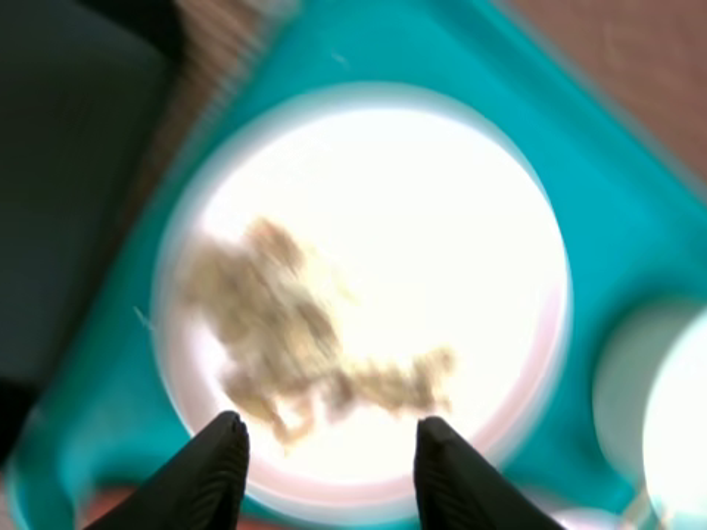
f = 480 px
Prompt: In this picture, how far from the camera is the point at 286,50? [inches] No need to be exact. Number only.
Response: 8

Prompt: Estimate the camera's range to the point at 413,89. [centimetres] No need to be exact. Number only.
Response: 22

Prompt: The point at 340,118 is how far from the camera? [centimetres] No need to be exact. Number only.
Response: 20

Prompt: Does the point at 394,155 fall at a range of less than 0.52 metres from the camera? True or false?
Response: true

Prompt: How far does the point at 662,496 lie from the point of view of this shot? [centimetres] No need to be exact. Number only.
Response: 24

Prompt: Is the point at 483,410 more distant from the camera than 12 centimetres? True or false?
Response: true

